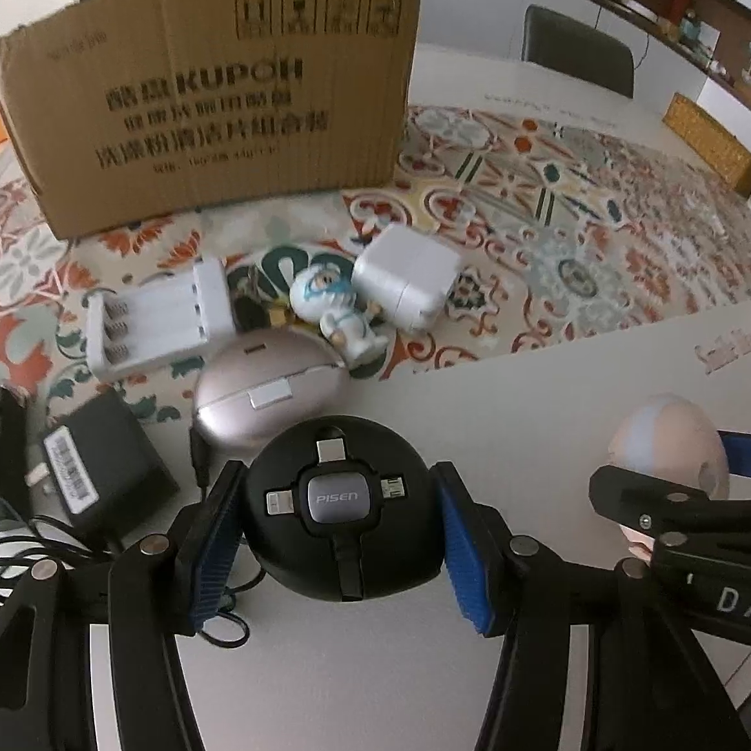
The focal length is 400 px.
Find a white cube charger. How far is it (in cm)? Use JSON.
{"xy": [409, 272], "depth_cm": 17.4}
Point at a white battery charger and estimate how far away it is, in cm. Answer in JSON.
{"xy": [143, 328], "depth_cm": 17.9}
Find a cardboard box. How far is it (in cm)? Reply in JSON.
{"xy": [262, 77], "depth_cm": 16.0}
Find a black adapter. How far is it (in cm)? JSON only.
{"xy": [111, 479], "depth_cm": 11.9}
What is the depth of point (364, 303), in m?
0.18
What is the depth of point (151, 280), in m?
0.20
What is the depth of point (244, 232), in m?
0.22
